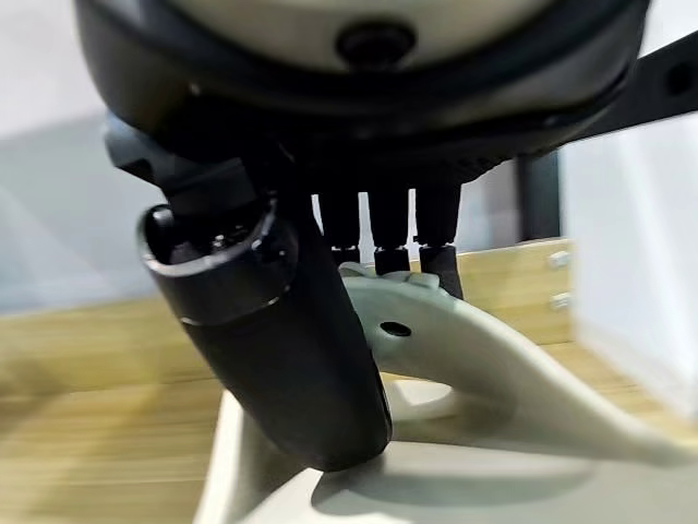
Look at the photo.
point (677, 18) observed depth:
18.4 cm.
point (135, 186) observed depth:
25.6 cm.
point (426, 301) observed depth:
10.4 cm.
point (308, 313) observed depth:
6.3 cm.
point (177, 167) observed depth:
5.3 cm.
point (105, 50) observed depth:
4.7 cm.
